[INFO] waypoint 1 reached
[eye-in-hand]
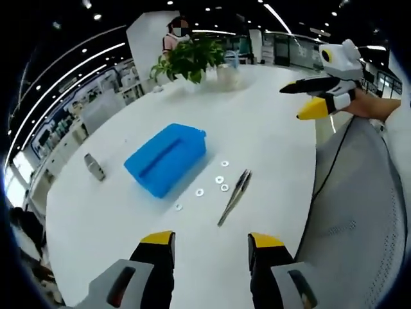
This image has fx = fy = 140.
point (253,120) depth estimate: 38.4 cm
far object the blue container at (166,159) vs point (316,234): the blue container at (166,159)
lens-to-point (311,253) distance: 14.5 cm
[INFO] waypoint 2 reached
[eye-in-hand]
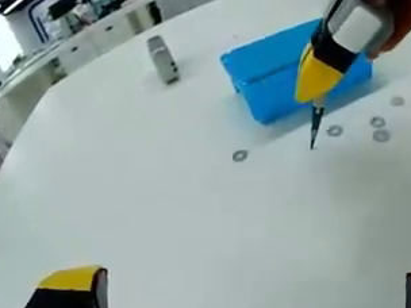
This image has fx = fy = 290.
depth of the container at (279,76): 27.1 cm
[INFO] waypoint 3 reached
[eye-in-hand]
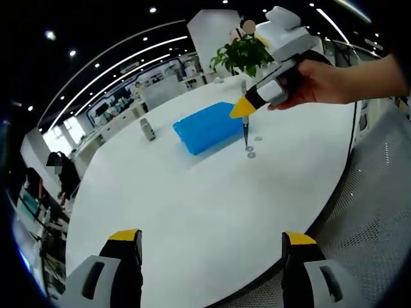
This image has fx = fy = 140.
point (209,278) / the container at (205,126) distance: 27.1 cm
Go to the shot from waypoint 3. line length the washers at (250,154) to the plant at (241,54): 58.4 cm
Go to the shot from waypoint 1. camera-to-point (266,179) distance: 24.7 cm
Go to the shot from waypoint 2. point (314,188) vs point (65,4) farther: point (65,4)
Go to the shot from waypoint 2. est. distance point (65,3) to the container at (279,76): 572.0 cm
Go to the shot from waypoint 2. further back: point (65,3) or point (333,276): point (65,3)
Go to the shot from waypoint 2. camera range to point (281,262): 18.7 cm
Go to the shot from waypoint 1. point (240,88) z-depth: 60.8 cm
